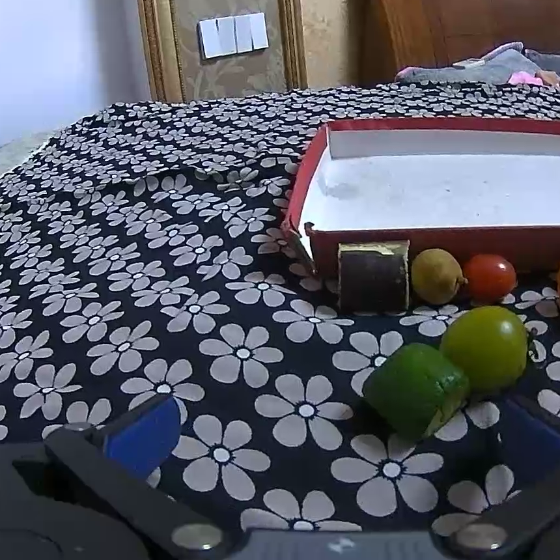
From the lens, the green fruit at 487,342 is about 17.5 centimeters away.
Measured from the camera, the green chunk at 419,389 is 16.5 centimeters away.
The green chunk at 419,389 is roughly 3.1 centimeters across.
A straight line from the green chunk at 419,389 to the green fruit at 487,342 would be 3.3 centimeters long.
